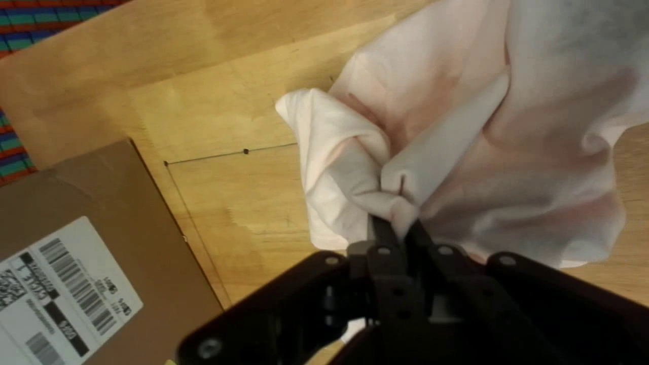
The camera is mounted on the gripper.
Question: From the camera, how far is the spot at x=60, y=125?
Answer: 433 mm, roughly.

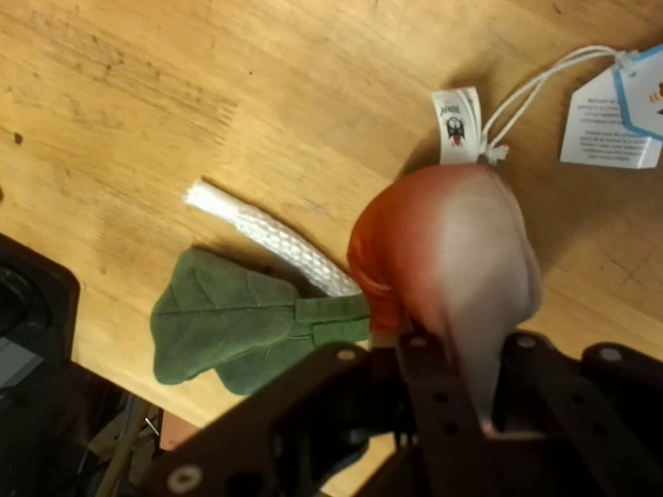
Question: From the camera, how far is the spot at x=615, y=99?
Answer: 164 mm, roughly.

